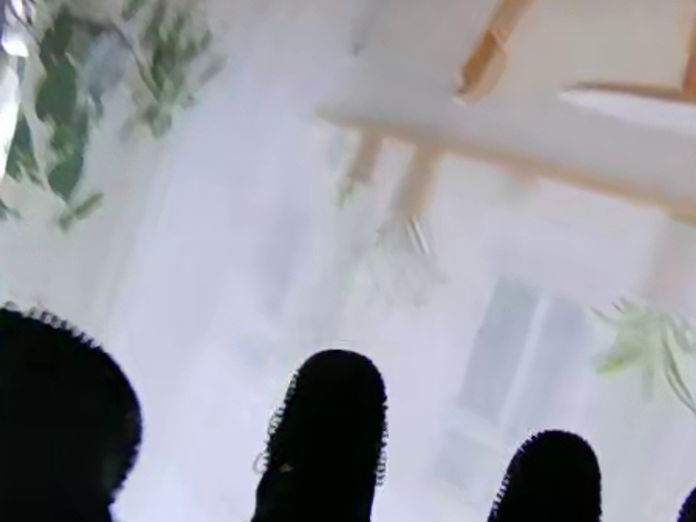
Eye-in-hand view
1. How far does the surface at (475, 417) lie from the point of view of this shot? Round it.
Maybe 54 centimeters.
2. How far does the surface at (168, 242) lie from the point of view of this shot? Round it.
Maybe 81 centimeters.
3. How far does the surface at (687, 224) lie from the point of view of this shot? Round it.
Maybe 45 centimeters.
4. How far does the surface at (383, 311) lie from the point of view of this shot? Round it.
Maybe 61 centimeters.
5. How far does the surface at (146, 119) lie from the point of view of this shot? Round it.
Maybe 88 centimeters.
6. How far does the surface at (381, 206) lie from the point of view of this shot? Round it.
Maybe 63 centimeters.
